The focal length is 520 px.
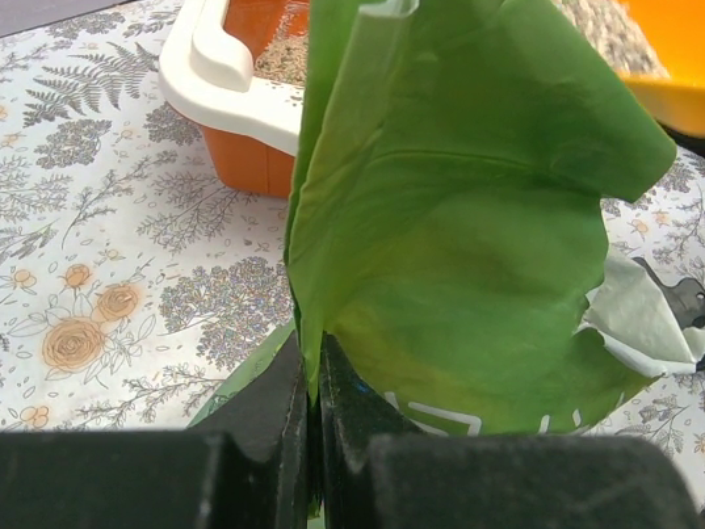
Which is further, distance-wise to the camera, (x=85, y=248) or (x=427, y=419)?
(x=85, y=248)

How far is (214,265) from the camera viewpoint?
387 mm

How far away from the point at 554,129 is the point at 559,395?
8.1 centimetres

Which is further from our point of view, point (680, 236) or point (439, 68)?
point (680, 236)

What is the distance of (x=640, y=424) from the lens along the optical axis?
0.365 m

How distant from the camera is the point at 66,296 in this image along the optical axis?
0.353 meters

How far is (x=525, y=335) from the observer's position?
0.145 metres

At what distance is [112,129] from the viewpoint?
455mm

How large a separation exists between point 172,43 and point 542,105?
30.3cm

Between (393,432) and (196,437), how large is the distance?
0.166 ft

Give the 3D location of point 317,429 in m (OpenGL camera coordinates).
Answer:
(-0.007, -0.032, -0.097)

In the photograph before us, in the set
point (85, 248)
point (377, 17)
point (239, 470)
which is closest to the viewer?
point (239, 470)

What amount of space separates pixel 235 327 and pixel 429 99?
0.930 feet

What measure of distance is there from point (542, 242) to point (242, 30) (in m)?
0.371

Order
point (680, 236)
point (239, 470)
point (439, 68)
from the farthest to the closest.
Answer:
1. point (680, 236)
2. point (439, 68)
3. point (239, 470)

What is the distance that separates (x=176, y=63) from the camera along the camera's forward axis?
1.084 feet

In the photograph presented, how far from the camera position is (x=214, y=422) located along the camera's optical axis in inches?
3.18

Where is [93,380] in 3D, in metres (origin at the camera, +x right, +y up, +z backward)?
(-0.169, -0.075, -0.322)

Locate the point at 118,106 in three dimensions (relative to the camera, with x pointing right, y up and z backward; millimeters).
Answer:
(-220, 148, -473)

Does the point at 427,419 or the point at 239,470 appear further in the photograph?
the point at 427,419

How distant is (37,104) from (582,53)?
50.3 cm

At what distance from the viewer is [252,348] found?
35.3cm

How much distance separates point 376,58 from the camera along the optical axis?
8.3 centimetres
